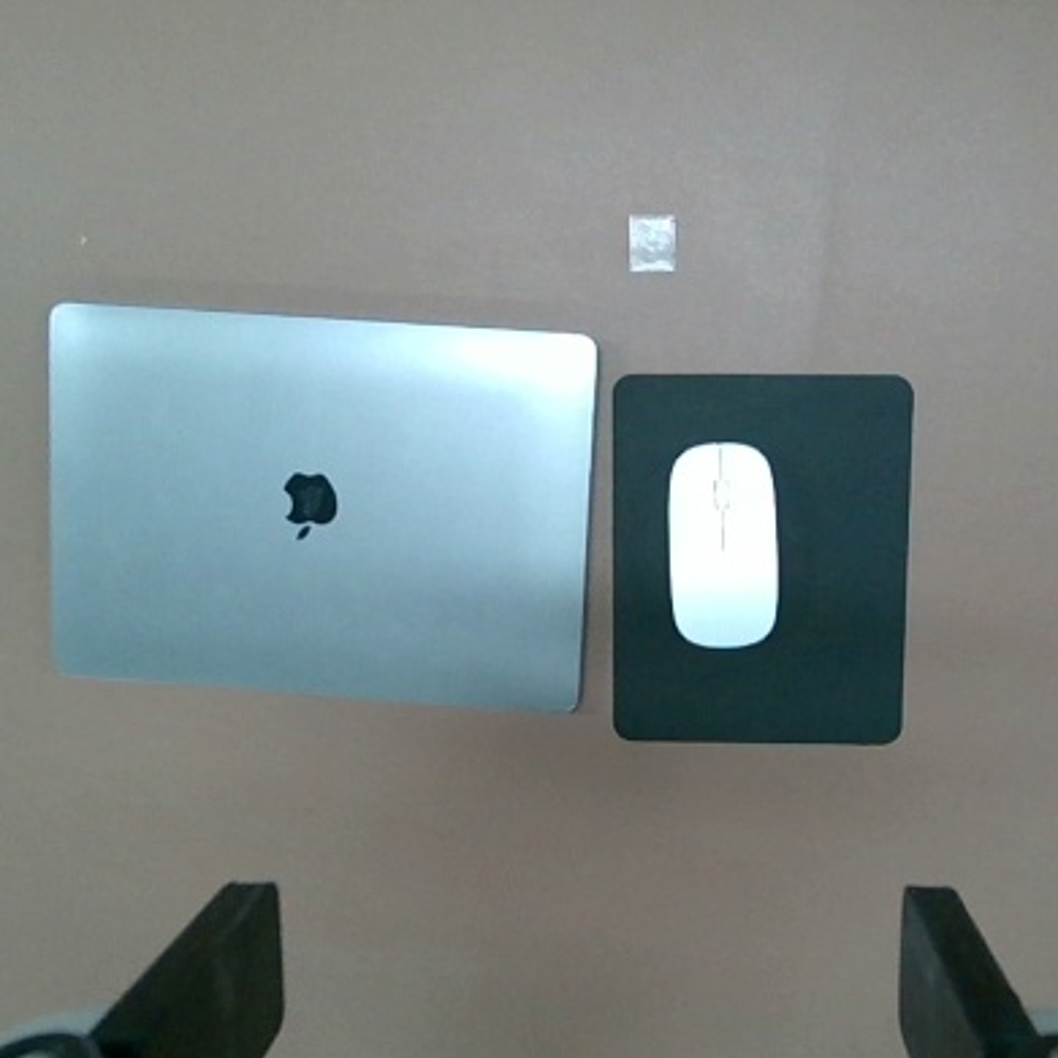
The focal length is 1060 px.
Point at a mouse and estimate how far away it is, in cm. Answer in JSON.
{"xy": [720, 481], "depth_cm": 57.7}
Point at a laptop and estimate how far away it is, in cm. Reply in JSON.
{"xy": [305, 503], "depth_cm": 58.1}
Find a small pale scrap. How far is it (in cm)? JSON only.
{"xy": [647, 231], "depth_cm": 56.4}
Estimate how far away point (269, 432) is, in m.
0.577
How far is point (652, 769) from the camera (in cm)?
60.3
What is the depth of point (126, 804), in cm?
61.8
